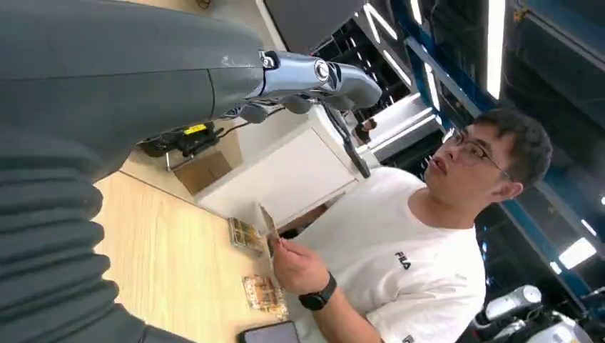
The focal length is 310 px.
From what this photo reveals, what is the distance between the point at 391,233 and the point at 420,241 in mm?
58

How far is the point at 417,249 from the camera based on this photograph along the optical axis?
1.952 feet

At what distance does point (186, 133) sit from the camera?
0.45 metres

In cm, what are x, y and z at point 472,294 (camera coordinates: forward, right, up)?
(54.8, 29.8, -21.9)

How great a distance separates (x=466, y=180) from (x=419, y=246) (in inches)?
6.06

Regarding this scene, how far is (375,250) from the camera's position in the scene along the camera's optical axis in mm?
622

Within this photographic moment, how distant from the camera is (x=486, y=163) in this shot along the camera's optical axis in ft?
1.78

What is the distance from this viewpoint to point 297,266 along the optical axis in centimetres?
49.2

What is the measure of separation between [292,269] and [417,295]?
246mm

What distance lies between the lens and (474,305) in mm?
547

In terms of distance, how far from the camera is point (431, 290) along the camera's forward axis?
1.821ft

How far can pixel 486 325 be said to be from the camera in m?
1.54

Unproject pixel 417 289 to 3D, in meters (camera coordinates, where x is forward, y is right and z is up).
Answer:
(0.562, 0.202, -0.214)

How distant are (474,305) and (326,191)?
13.24 inches
